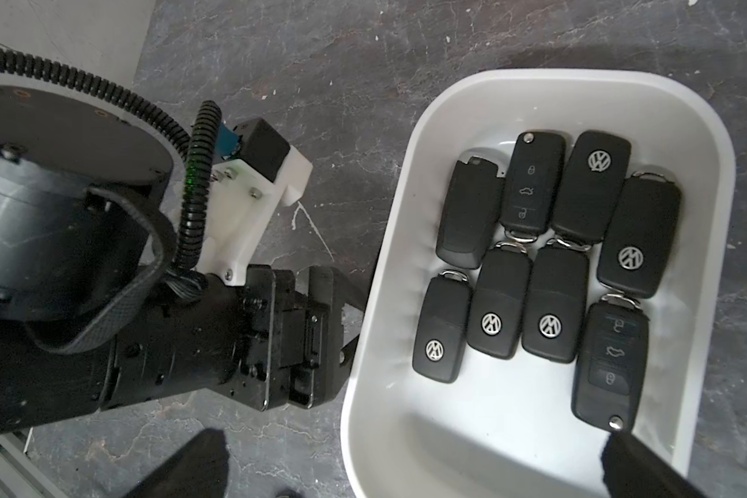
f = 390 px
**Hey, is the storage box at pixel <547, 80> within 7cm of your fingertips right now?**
Nope.

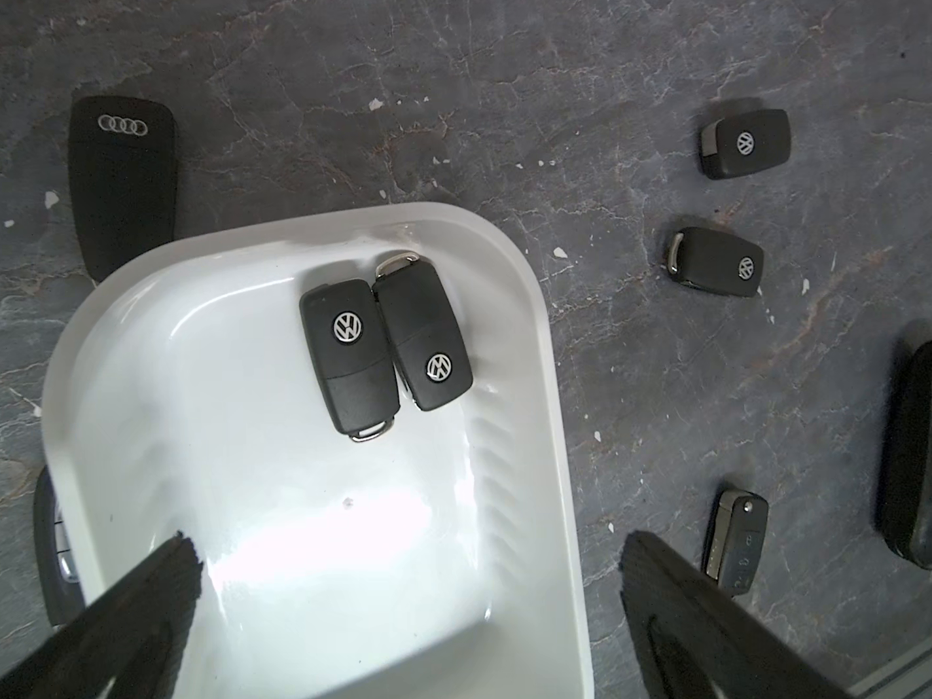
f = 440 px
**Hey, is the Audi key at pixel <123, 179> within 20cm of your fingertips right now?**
Yep.

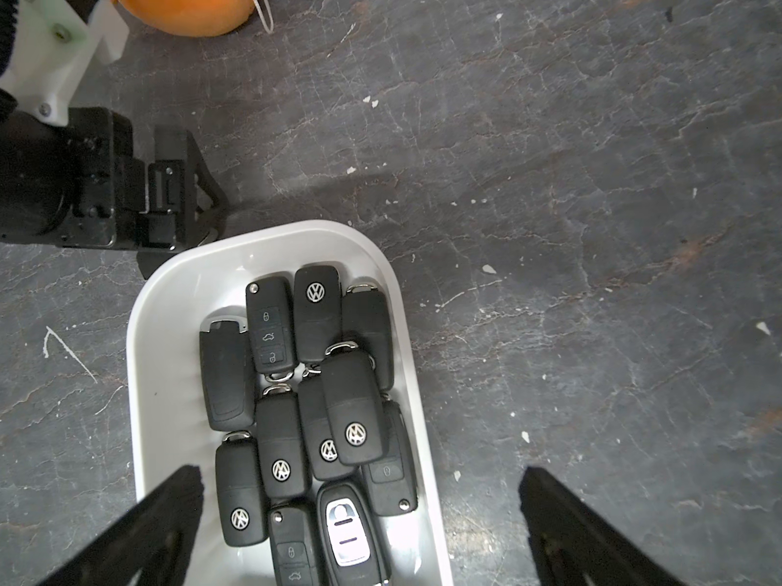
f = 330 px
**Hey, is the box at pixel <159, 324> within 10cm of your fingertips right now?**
Nope.

